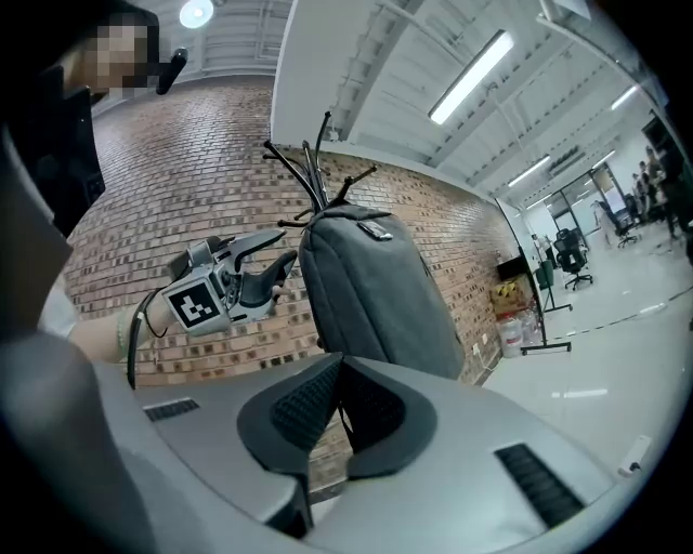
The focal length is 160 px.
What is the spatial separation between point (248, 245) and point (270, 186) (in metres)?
0.985

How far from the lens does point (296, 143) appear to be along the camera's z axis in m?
1.140

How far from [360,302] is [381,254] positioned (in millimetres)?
84

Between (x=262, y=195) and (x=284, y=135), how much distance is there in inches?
24.64

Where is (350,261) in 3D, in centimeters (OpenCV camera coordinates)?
(0.6, -1.8, 22.6)

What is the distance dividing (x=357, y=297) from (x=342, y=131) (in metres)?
1.933

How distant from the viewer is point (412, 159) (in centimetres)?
195.8

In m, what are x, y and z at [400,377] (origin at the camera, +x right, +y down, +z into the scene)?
(0.028, 0.054, 0.075)

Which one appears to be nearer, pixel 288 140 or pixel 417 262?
pixel 417 262

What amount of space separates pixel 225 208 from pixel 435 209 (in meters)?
1.969

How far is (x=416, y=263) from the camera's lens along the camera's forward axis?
276 millimetres

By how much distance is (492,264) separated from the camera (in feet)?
6.474

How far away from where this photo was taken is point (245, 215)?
83.6 cm

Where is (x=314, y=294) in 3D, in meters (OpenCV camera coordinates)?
(-0.043, 0.028, 0.222)

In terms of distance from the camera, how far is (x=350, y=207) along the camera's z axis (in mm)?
329

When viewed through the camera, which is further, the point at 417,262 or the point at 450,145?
the point at 450,145

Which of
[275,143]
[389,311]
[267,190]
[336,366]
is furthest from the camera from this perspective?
[275,143]

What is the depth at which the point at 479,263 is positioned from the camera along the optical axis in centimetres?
177.5

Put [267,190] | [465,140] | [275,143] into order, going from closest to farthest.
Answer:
[267,190] < [275,143] < [465,140]

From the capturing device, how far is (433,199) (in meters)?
1.725

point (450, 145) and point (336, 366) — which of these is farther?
point (450, 145)

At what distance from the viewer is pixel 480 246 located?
1.939m

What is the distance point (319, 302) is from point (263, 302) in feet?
0.243
